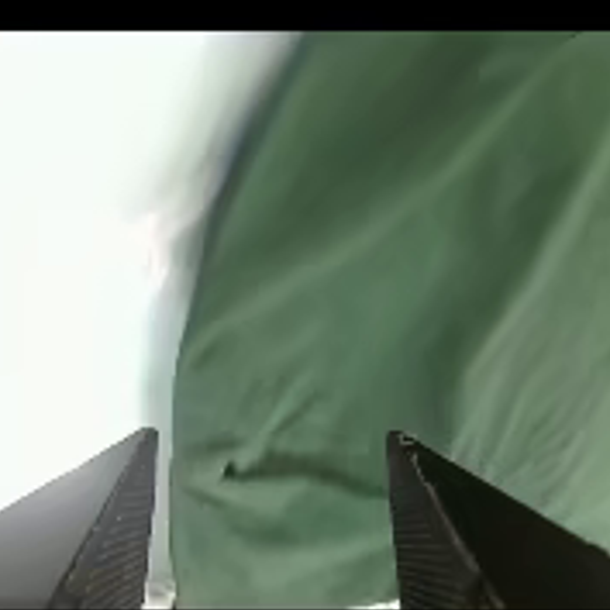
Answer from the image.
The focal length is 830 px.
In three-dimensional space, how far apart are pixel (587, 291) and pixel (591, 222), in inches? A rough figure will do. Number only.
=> 2
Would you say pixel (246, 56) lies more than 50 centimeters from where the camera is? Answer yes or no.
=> No.
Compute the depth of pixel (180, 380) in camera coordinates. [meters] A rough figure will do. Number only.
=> 0.25
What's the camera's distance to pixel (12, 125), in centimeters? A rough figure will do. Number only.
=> 17
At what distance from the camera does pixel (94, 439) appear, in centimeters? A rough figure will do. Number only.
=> 24
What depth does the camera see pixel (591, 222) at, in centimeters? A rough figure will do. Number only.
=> 35
